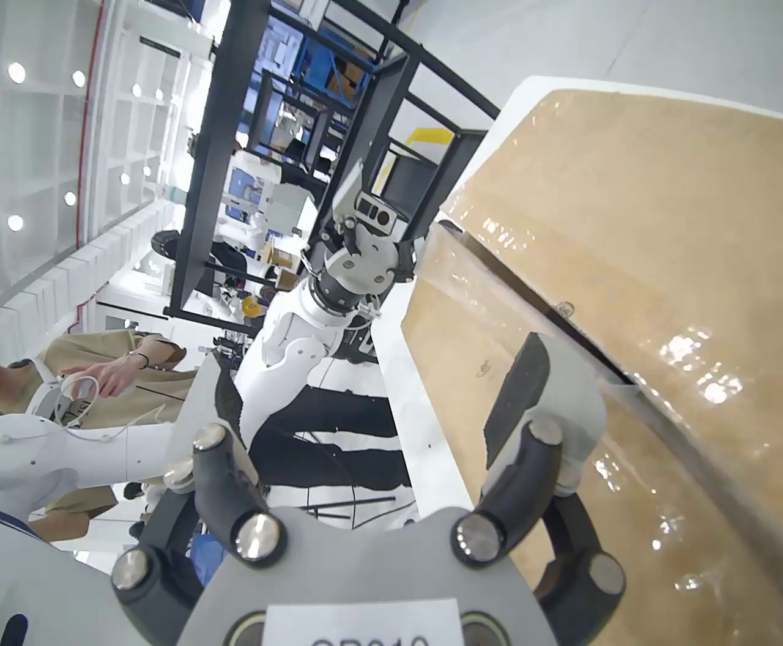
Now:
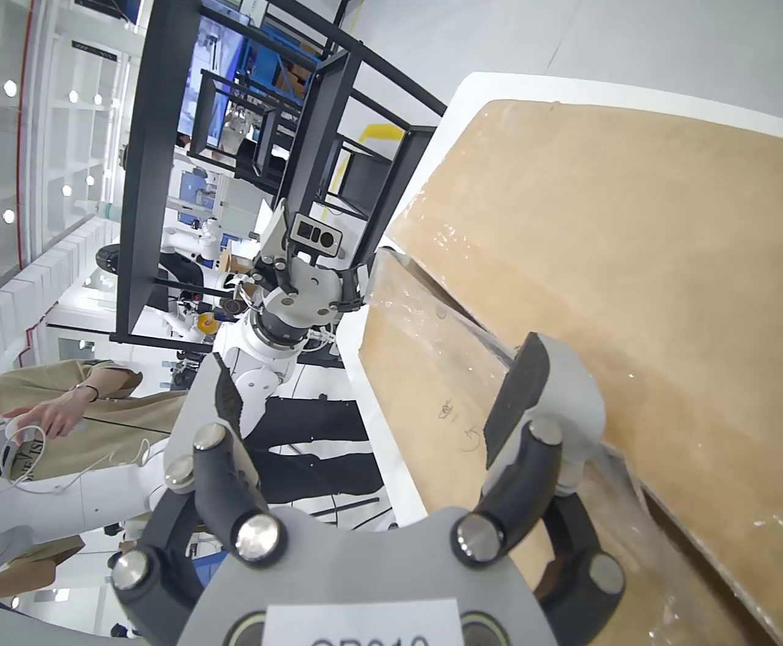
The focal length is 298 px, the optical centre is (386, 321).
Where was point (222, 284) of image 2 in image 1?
[264, 274]
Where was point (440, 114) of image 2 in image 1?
[493, 116]
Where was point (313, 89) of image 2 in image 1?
[368, 91]
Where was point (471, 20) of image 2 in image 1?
[526, 28]
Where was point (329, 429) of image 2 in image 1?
[354, 421]
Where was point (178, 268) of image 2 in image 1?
[225, 256]
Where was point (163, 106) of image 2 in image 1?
[230, 99]
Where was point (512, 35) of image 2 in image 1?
[568, 44]
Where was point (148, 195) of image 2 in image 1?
[210, 182]
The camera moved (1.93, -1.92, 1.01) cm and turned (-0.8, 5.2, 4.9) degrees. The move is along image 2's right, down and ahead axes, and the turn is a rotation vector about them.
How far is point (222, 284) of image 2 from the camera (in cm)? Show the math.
Match in image 1: (264, 274)
Lens distortion: small
Without the rotation = (264, 274) rotated by (0.8, -5.2, -4.9) degrees = (227, 280)
Parallax in x = 227 - 222 = 5 px, too small to triangulate
Depth ≈ 139.1 cm
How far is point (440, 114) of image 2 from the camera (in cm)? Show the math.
Match in image 1: (493, 116)
Lens distortion: too large to triangulate
Depth ≈ 70.4 cm
